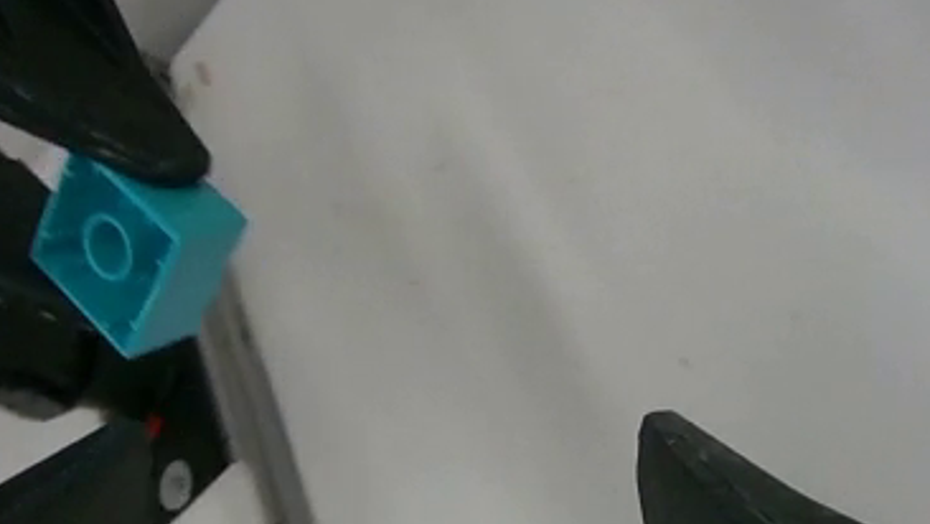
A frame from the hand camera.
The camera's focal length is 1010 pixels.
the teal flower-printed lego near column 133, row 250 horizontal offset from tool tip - left: 51 millimetres
